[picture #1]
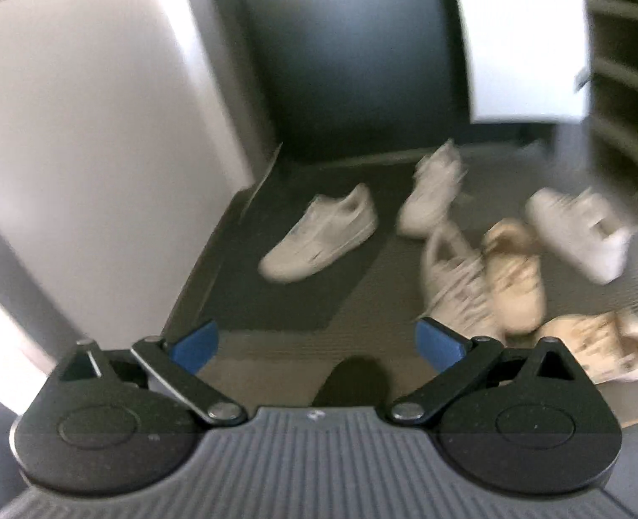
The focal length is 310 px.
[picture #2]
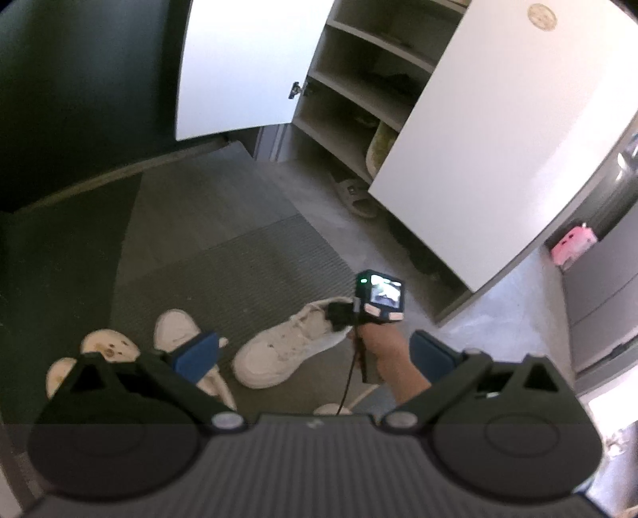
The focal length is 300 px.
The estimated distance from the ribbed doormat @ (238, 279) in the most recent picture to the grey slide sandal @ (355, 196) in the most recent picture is 491 millimetres.
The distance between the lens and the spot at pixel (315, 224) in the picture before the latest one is 663 millimetres.
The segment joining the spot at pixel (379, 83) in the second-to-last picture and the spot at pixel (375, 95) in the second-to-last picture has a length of 47 millimetres.
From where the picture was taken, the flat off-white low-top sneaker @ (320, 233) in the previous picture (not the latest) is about 659 millimetres away.
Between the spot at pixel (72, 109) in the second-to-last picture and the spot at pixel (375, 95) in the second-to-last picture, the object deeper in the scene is the spot at pixel (375, 95) in the second-to-last picture.
